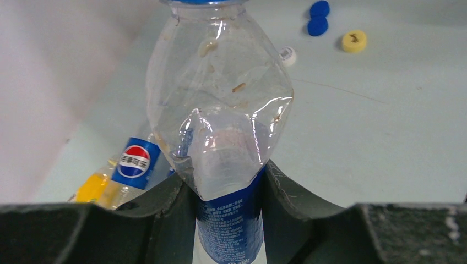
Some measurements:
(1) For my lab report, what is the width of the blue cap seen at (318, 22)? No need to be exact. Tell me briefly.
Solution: Maybe 0.03 m.
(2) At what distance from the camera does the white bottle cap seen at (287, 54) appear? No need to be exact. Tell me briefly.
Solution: It's 0.36 m away.
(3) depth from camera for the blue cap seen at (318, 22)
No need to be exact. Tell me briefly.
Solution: 0.35 m, roughly.
